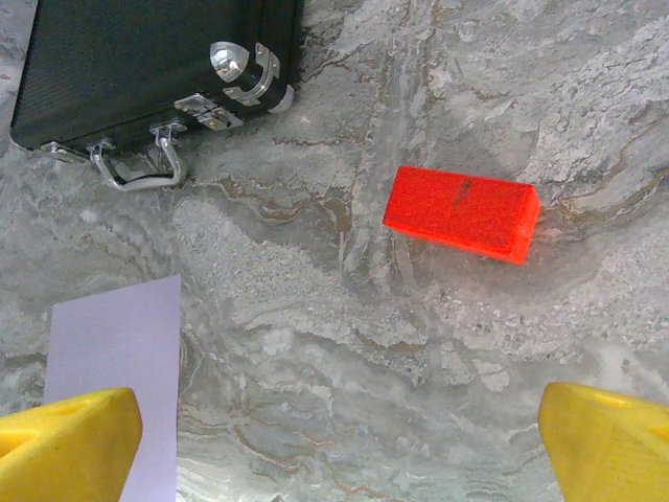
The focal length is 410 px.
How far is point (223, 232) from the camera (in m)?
0.293
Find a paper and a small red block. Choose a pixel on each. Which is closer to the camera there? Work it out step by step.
Paper: at (115, 339), depth: about 33.9 cm
Small red block: at (479, 214), depth: about 16.7 cm
Depths: 16.7 < 33.9
Closer to the camera: small red block
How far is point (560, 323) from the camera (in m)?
0.171
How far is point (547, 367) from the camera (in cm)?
17.1
